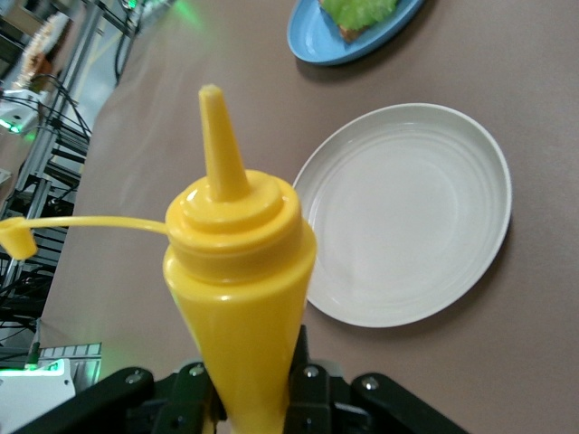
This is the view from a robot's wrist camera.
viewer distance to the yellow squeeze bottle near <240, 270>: 7.8 centimetres
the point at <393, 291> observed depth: 28.3 centimetres
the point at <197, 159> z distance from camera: 55.1 centimetres
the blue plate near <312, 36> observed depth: 48.1 centimetres
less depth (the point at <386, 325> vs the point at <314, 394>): The point at <314, 394>
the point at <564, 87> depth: 26.6 centimetres
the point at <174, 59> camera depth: 76.4 centimetres
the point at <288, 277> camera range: 8.3 centimetres
